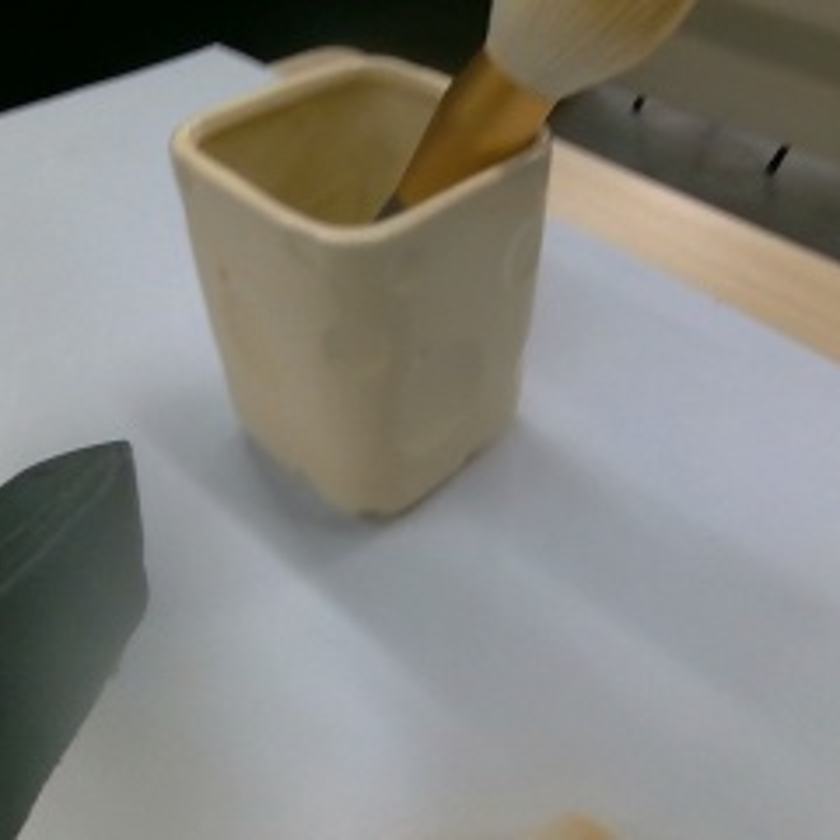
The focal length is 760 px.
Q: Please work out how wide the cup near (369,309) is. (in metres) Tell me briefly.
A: The cup near (369,309) has a width of 0.096 m.
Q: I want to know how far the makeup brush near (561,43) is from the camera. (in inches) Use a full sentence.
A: The estimated depth of the makeup brush near (561,43) from the camera is 6.4 in.
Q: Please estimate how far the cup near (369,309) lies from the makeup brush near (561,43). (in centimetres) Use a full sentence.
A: A string stretched from the cup near (369,309) to the makeup brush near (561,43) would measure 7.2 cm.
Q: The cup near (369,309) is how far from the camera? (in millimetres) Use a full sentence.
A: In this image, the depth of the cup near (369,309) is roughly 178 mm.
